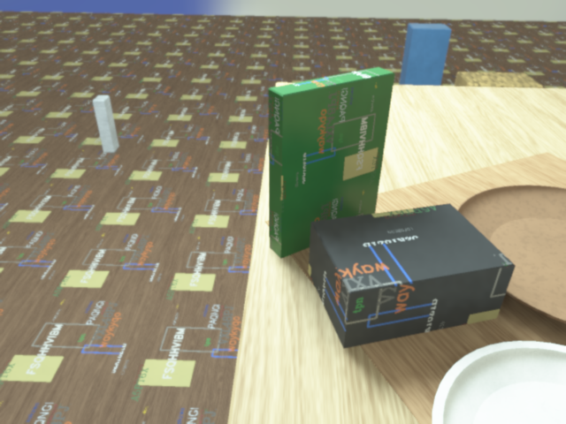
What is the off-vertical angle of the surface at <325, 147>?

about 0 degrees

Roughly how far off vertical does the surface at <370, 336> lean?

about 0 degrees

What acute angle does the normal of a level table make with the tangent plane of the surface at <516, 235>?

about 90 degrees

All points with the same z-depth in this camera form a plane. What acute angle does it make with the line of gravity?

about 33 degrees

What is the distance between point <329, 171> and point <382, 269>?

about 9 cm

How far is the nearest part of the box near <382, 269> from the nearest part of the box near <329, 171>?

about 2 cm

